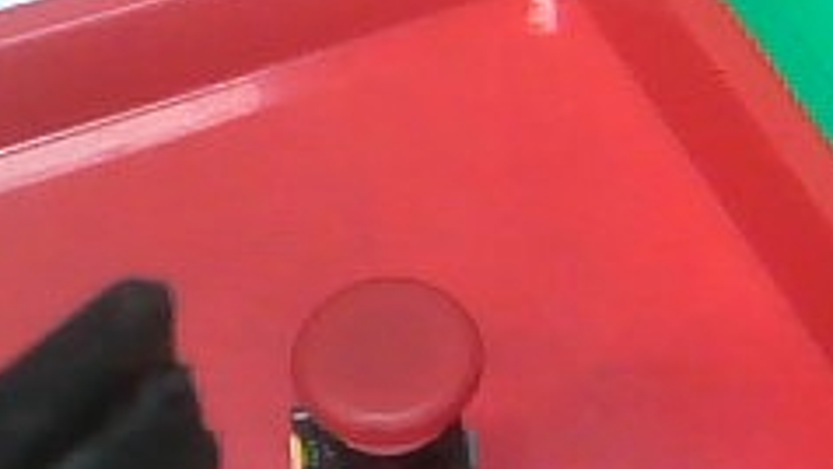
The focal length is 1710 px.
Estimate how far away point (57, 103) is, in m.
0.466
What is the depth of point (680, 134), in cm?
48.6
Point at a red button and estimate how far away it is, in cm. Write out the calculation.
Pixel: (390, 355)
Edges: (324, 426), (450, 299)
Span in the image = sqrt((450 - 324)^2 + (426 - 299)^2) = 179 px
Actual span ≈ 3.6 cm
Distance = focal length * actual span / span in the image = 1710 * 3.6 / 179 = 34.4 cm
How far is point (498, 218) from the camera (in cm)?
46.4
